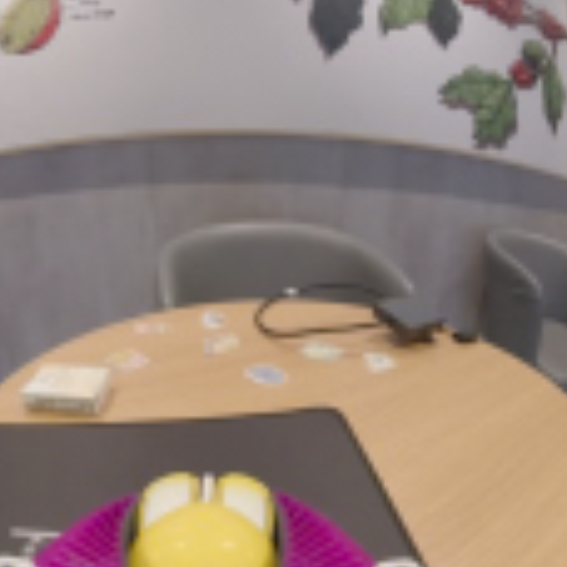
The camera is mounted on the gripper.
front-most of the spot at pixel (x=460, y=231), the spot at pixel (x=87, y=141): The spot at pixel (x=87, y=141)
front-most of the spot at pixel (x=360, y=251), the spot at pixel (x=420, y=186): The spot at pixel (x=360, y=251)
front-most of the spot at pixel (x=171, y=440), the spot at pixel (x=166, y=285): The spot at pixel (x=171, y=440)
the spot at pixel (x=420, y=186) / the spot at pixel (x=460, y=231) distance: 9.8 inches
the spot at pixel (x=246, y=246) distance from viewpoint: 46.0 inches
